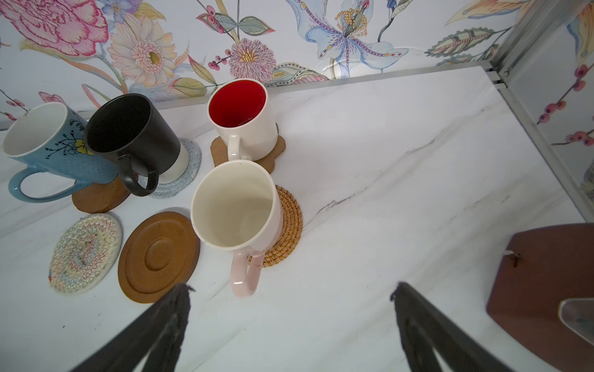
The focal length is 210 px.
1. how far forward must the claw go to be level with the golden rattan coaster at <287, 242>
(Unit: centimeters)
14.5 cm.
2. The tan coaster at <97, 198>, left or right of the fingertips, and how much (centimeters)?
30.8 cm left.
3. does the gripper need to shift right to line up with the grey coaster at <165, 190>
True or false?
False.
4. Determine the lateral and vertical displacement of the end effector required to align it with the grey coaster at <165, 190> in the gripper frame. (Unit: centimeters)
19.8 cm left / 7.4 cm down.
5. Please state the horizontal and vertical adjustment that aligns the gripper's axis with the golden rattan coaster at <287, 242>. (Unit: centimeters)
0.5 cm left / 10.2 cm down.
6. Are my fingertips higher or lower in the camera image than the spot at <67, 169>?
Lower.
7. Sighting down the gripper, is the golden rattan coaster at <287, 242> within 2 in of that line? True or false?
False.
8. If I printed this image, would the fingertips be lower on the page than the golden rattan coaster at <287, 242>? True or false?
True.
